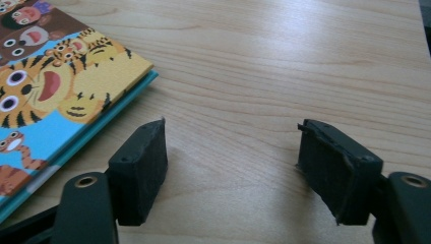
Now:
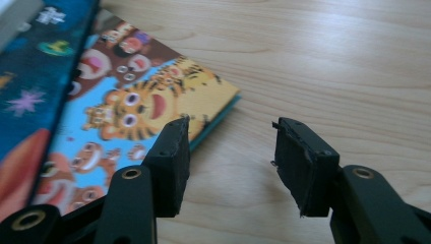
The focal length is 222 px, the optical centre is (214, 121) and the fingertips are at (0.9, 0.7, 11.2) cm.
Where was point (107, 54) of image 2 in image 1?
out of view
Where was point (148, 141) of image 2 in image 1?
[31, 128]
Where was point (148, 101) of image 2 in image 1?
[38, 79]
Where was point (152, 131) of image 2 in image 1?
[37, 115]
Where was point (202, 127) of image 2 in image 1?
[102, 107]
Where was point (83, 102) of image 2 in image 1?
out of view
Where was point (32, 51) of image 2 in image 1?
out of view
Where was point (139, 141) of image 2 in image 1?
[18, 128]
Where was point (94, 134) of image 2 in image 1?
out of view
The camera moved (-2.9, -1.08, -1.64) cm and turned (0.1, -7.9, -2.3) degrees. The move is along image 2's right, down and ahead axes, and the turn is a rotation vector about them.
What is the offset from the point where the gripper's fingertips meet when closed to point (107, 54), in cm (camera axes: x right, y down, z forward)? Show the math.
Match in image 1: out of view, so can't triangulate
Depth ≈ 15.8 cm
Right of the camera = (x − centre x) × depth / focal length = (107 − 214) × 15.8 / 222 = -7.6 cm
Down from the camera = (y − centre y) × depth / focal length = (54 − 121) × 15.8 / 222 = -4.8 cm
Offset = (right, down, depth) − fingertips = (-7.6, -4.8, 15.8) − (0.9, 0.7, 11.2) = (-8.5, -5.5, 4.6) cm
If I closed now, would that point be between the fingertips? no
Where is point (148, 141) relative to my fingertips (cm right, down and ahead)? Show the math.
Match in image 1: (31, 128)
Lens distortion: small
Without the rotation = (31, 128) rotated by (-0.1, 7.9, 2.3) degrees = (77, 122)
Disparity in x = 77 − 148 = -71 px
Pixels from centre = 77 − 214 = -137 px
Depth = (focal length × move right − pixels from centre × move ahead) / disparity = (222 × (-2.9) − (-137) × (-1.64)) / (-71) = (-643.8 − 224.68) / (-71) = -868.48 / (-71) = 12.2 cm
Right of the camera = (x − centre x) × depth / focal length = (148 − 214) × 12.2 / 222 = -3.6 cm
Down from the camera = (y − centre y) × depth / focal length = (141 − 121) × 12.2 / 222 = 1.1 cm
Offset = (right, down, depth) − fingertips = (-3.6, 1.1, 12.2) − (0.9, 0.7, 11.2) = (-4.5, 0.4, 1.0) cm
If I closed now, would that point be between the fingertips? maybe
